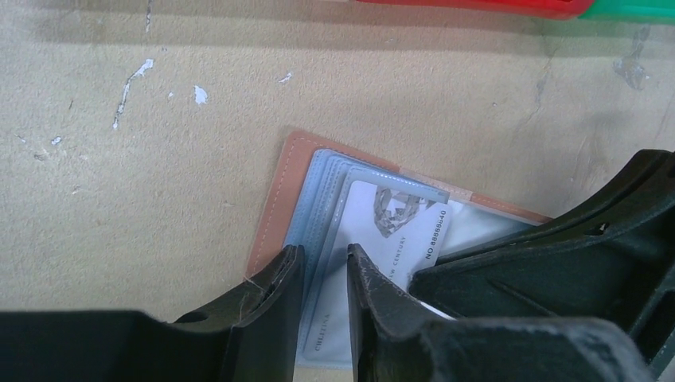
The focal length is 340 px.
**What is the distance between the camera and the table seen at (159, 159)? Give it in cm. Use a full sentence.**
In this image, the depth of the table seen at (159, 159) is roughly 13.7 cm.

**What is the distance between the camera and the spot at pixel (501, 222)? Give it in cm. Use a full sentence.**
In this image, the depth of the spot at pixel (501, 222) is roughly 19.2 cm.

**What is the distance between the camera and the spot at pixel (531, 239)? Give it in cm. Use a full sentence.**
In this image, the depth of the spot at pixel (531, 239) is roughly 15.2 cm.

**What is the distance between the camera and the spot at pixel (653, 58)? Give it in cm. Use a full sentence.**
In this image, the depth of the spot at pixel (653, 58) is roughly 23.4 cm.

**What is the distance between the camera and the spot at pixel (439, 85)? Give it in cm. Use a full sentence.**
In this image, the depth of the spot at pixel (439, 85) is roughly 17.8 cm.

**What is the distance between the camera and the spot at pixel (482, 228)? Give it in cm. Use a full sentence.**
In this image, the depth of the spot at pixel (482, 228) is roughly 18.1 cm.

